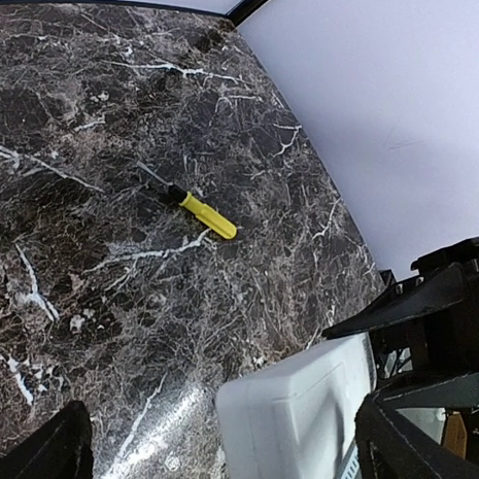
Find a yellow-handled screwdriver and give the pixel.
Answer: <205, 213>
